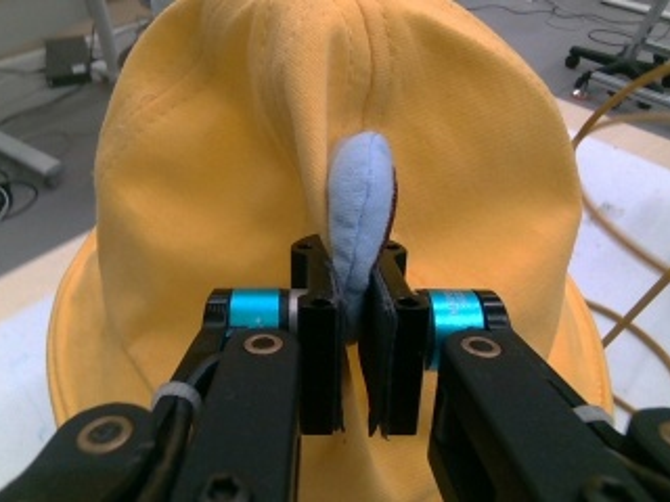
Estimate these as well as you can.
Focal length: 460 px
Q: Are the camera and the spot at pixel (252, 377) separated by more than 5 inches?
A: no
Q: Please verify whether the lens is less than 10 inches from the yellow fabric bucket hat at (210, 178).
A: yes
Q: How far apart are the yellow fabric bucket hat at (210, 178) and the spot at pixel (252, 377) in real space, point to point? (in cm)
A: 11.4 centimetres
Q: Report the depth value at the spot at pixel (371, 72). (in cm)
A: 13.3 centimetres
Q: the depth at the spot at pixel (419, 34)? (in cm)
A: 13.7 centimetres
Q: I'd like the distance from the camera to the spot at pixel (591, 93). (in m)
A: 2.115 metres
